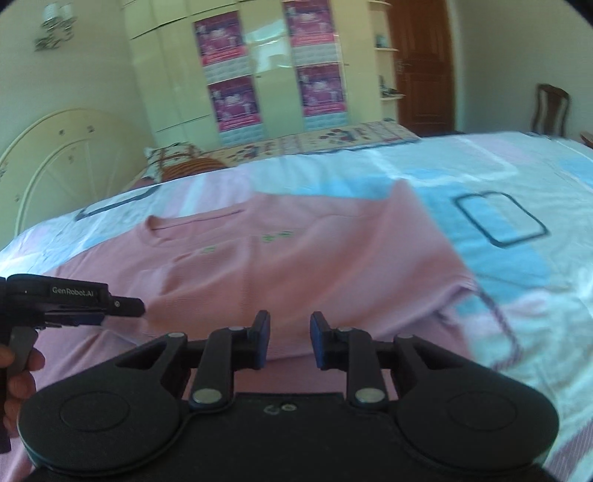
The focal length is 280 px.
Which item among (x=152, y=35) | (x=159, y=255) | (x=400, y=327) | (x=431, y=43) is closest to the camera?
(x=400, y=327)

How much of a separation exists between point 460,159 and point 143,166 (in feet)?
6.865

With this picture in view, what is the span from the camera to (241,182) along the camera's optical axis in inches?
17.71

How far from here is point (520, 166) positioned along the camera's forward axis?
35.1 centimetres

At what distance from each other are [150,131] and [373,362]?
8.513 feet

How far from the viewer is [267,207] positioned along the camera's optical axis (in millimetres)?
350

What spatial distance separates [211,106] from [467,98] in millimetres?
2806

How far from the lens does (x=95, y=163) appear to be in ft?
4.116

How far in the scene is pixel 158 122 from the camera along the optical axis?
2.052 m

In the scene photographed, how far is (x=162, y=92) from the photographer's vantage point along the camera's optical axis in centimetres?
189.2

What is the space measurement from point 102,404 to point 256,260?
219 mm

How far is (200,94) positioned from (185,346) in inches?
96.19

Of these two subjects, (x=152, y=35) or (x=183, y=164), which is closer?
(x=183, y=164)

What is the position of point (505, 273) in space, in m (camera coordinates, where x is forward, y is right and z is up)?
(0.202, 0.200, -0.019)

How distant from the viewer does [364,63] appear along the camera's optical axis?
1.931m

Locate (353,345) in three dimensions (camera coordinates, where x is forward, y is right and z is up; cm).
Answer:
(8.4, 2.0, -2.9)

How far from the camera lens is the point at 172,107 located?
6.541 ft

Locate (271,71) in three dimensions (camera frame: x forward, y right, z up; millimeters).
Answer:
(1927, -169, 1498)

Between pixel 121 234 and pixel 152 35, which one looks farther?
pixel 152 35

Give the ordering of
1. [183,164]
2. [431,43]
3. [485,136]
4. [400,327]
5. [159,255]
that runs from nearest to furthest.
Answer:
[400,327] → [159,255] → [485,136] → [183,164] → [431,43]

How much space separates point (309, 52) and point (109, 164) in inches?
69.19

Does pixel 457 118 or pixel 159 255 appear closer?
pixel 159 255

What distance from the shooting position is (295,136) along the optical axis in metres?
1.750
